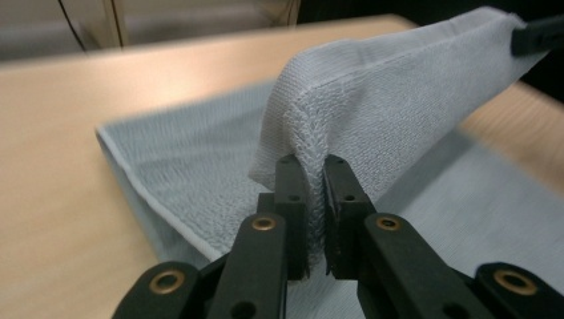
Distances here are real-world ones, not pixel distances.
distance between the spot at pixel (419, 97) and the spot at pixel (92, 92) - 28.2 centimetres
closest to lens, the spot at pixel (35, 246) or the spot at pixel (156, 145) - The spot at pixel (35, 246)
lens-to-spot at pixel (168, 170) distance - 21.8 centimetres
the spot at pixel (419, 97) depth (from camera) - 18.0 centimetres
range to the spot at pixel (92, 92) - 27.2 centimetres
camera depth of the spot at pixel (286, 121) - 11.2 centimetres
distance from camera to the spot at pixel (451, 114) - 20.1 centimetres
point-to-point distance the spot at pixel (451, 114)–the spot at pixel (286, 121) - 14.8 centimetres
